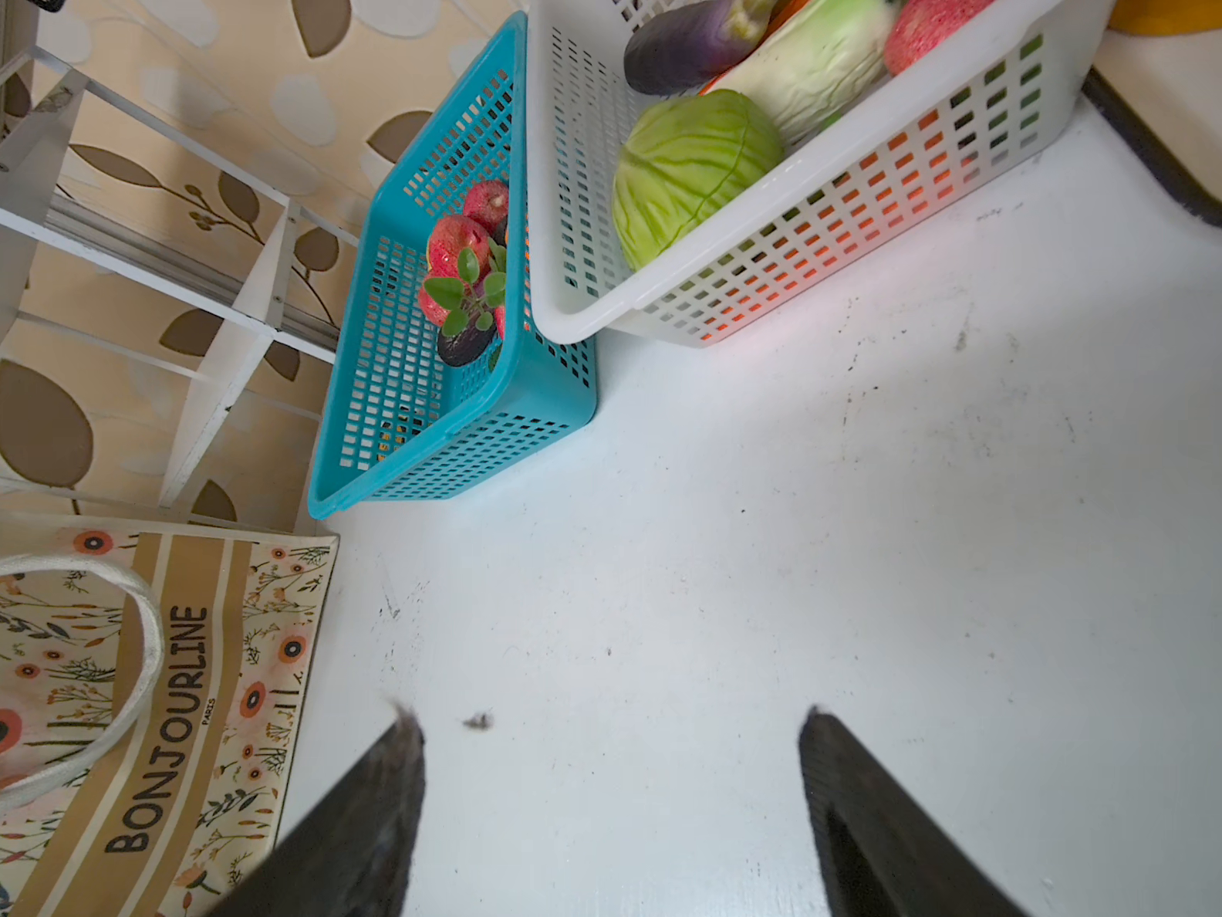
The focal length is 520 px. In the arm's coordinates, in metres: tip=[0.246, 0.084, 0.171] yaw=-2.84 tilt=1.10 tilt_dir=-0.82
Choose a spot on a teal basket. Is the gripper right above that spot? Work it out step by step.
Teal basket: pixel (433, 445)
Where the gripper would land: (875, 733)
Error right in the image ≈ -0.182 m
Error up in the image ≈ 0.141 m
Image right, in the arm's axes = (cos(yaw), sin(yaw)) = (cos(-2.84), sin(-2.84)) = (-0.955, -0.297)
Image up, in the arm's axes = (-sin(yaw), cos(yaw)) = (0.297, -0.955)
Move = error right × image right + error up × image up = -0.182 × (-0.955, -0.297) + 0.141 × (0.297, -0.955) = (0.216, -0.081) m
New position = tip + move = (0.246, 0.084) + (0.216, -0.081) = (0.462, 0.003) m
Distance to move = √(0.216² + (-0.081)²) = 0.231 m
Lined up (within 0.02 m)? 0.231 ≥ 0.02, so no
